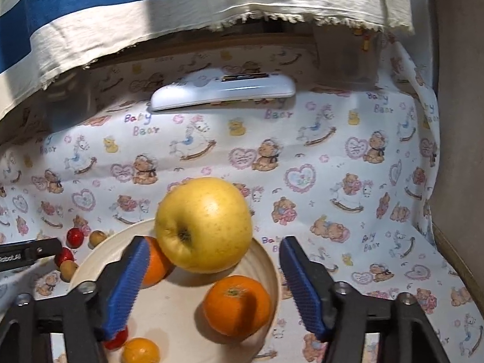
Query: How wide is the large yellow apple, so I know how far to open the claw, in m?
Result: 0.081 m, roughly.
Query: Give me the depth of the cream plate. Use m.
Result: I'd estimate 0.145 m.
